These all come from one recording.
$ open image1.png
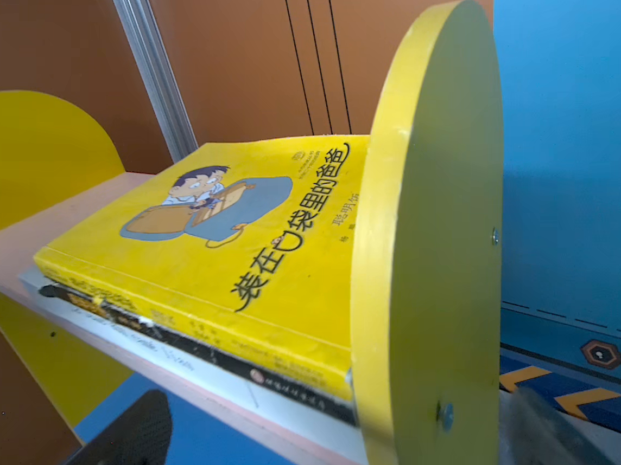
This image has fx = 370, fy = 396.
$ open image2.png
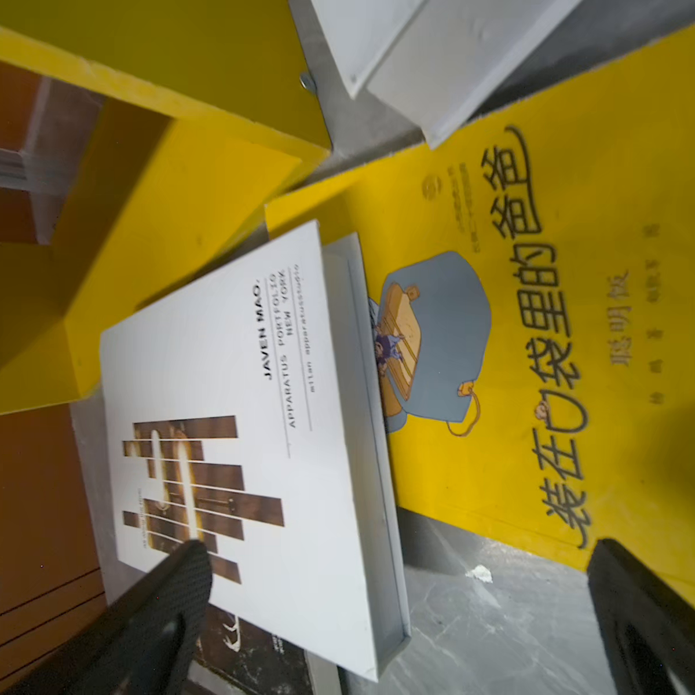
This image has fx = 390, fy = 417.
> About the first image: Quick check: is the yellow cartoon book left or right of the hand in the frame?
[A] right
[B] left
B
